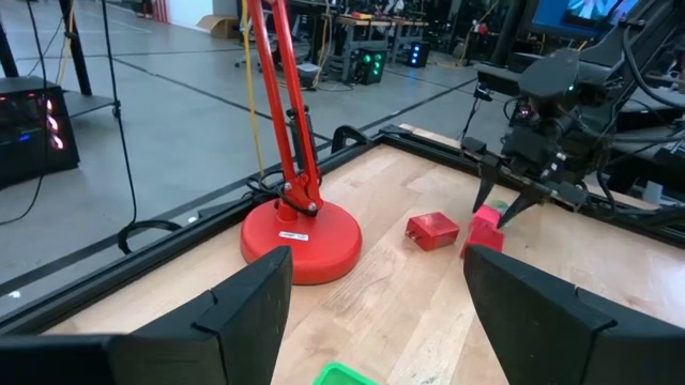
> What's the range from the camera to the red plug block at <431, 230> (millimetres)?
Around 450 millimetres
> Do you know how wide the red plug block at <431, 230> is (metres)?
Around 0.048 metres
